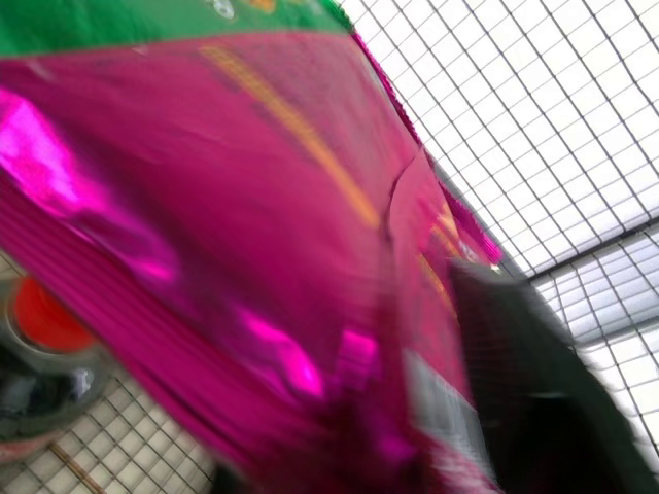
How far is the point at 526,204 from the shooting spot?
725 millimetres

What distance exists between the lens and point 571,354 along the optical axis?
0.211ft

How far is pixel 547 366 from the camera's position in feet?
0.205

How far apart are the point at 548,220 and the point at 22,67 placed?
2.616 feet

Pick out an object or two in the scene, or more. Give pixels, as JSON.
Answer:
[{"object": "bag", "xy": [258, 206]}]

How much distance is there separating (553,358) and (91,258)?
0.254ft

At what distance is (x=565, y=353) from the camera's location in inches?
2.53

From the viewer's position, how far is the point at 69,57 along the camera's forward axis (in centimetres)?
7.7

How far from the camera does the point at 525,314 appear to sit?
0.232ft

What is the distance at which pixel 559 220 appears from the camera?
28.16 inches

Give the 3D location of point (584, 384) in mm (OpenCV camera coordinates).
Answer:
(39, 21, 60)

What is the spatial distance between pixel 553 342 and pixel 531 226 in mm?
757

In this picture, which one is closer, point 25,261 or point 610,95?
point 25,261

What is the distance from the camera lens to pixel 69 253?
0.221 ft

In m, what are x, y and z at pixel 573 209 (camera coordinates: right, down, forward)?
(0.436, -0.065, 0.700)

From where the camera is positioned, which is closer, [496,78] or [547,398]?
[547,398]

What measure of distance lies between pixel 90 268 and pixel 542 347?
0.076m
